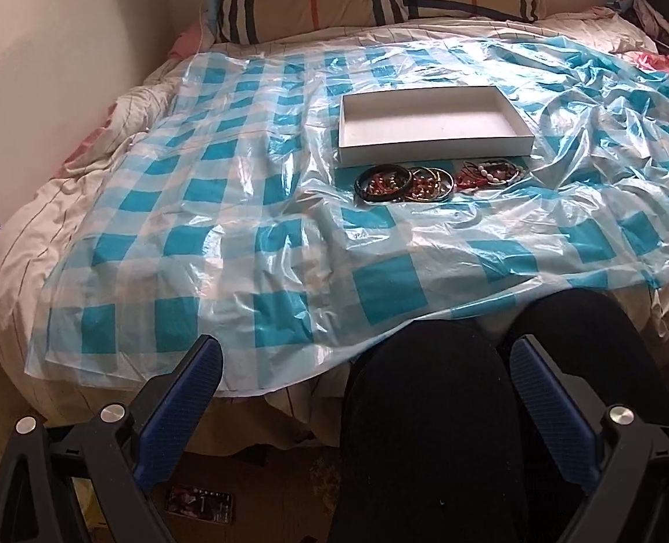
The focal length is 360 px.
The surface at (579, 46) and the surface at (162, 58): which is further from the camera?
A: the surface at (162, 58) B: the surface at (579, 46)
A: the surface at (162, 58)
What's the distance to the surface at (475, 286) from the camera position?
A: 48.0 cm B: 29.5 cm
B: 29.5 cm
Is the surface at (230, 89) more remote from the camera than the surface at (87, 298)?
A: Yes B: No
A: Yes
